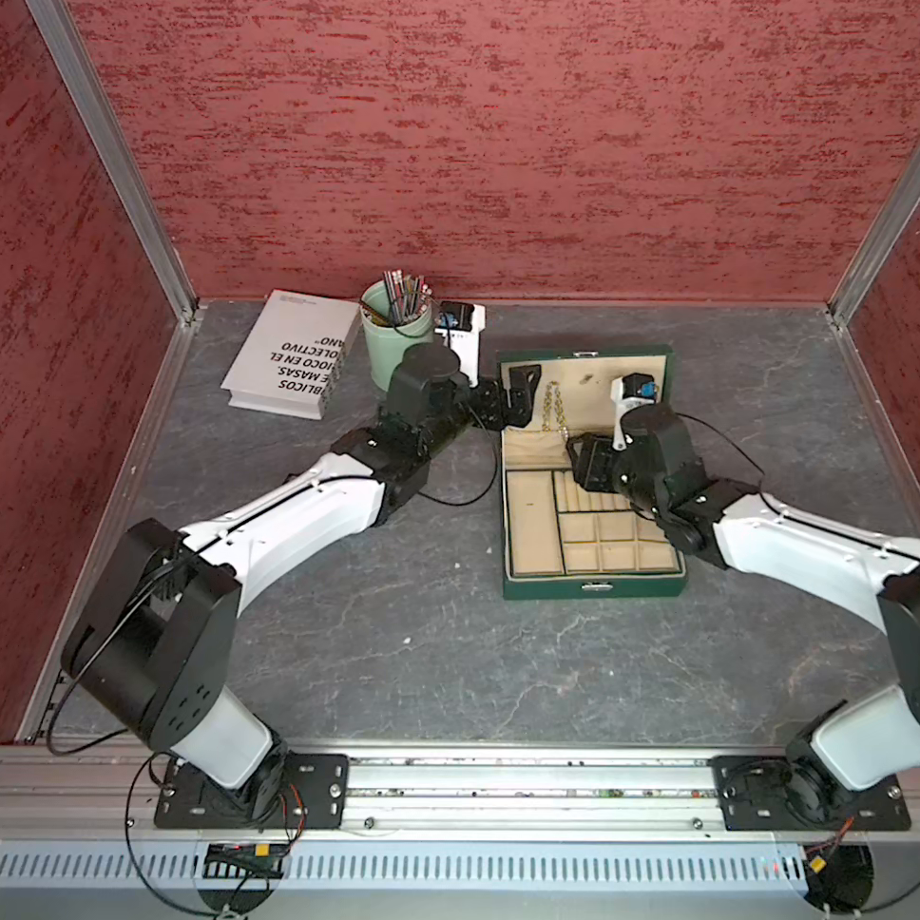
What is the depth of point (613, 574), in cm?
87.0
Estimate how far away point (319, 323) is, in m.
1.14
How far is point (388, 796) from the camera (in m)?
0.77
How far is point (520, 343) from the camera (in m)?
1.18
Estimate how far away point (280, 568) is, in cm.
52.9
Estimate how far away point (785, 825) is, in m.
0.73
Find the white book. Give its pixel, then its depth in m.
(290, 360), 1.093 m
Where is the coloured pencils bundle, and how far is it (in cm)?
(407, 297), 104.2 cm
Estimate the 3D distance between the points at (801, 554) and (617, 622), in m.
0.37
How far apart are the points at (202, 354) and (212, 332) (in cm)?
5.8
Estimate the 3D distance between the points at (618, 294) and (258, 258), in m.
0.64
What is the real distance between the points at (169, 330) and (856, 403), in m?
1.19
